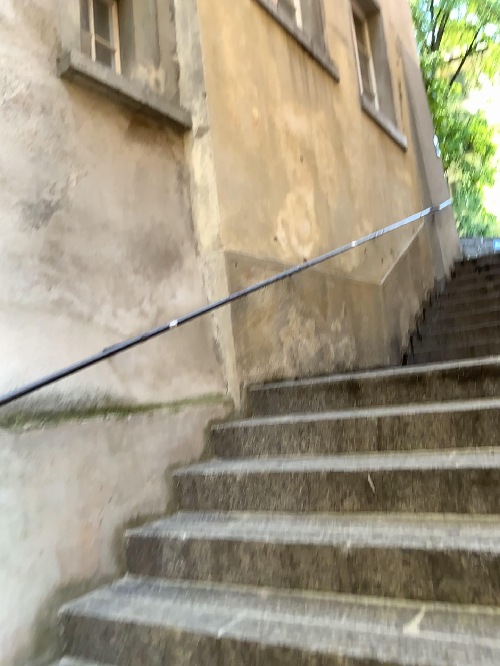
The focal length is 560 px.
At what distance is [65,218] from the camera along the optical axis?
2363 millimetres

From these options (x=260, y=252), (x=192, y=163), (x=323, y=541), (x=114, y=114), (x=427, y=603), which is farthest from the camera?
(x=260, y=252)

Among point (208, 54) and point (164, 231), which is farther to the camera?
point (208, 54)

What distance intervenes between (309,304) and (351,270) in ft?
2.87

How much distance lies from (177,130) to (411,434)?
6.88 ft

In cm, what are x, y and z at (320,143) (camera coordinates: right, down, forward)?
(55, -148, 438)

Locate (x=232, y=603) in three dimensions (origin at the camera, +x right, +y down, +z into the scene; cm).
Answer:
(-6, 84, 170)

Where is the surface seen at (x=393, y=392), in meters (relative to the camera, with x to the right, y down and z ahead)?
(0.64, 0.28, 2.50)

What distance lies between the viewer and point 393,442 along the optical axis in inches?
86.8

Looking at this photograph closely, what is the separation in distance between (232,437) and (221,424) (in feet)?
0.32

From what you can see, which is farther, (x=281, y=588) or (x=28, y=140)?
(x=28, y=140)

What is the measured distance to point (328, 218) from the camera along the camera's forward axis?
168 inches

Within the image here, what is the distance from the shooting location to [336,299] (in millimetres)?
4023

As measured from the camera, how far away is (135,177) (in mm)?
2797

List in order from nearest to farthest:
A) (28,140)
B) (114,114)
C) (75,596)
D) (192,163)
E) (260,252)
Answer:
(75,596) < (28,140) < (114,114) < (192,163) < (260,252)

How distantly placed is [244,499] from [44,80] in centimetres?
198

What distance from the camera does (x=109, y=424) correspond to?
2193mm

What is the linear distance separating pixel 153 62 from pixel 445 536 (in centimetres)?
283

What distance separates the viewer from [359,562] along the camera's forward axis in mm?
1617

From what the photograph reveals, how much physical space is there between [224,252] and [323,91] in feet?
7.75

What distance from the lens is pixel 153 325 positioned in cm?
257

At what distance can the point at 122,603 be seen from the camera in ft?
5.88

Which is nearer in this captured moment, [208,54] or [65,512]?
[65,512]
